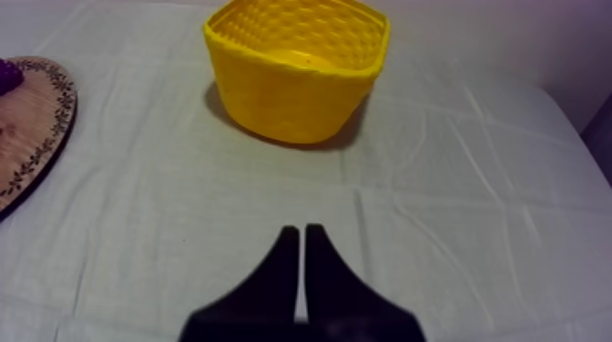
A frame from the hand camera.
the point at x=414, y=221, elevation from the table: 0 mm.
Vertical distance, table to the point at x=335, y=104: 70 mm.
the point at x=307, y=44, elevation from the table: 21 mm.
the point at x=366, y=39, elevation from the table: 67 mm.
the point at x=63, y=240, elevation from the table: 0 mm.
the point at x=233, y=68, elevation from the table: 84 mm.
